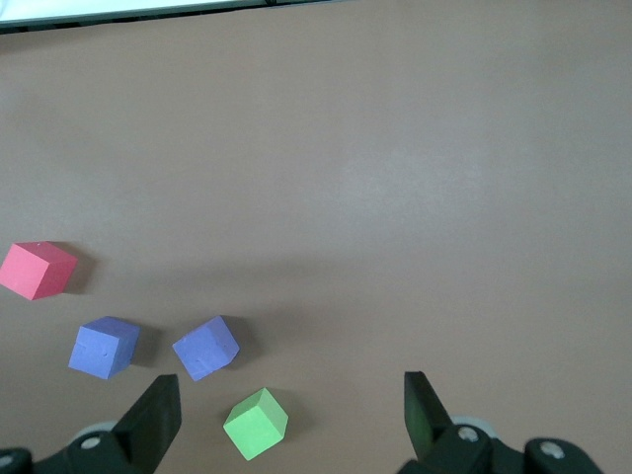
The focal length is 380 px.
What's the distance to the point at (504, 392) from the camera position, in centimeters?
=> 55.3 cm
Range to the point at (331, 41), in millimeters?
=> 546 mm
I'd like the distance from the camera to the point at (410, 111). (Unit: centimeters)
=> 54.3 cm
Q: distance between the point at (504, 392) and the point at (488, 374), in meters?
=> 0.035 m
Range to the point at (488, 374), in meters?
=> 0.553 m
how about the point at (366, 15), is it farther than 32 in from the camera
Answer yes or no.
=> No
